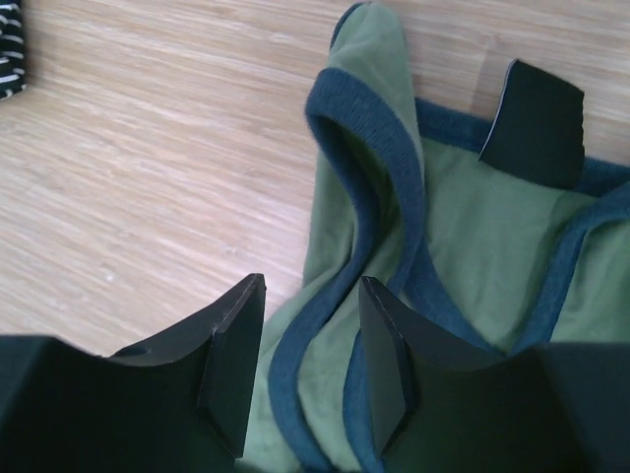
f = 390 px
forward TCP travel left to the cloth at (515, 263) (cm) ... 1.5
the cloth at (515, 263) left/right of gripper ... right
